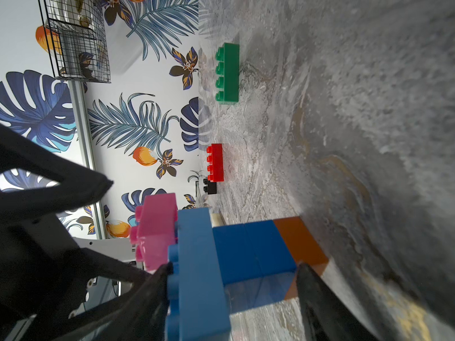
Question: If you measured the blue brick at (239,265) with a tape, what would you get along its longest side?
Answer: 29 millimeters.

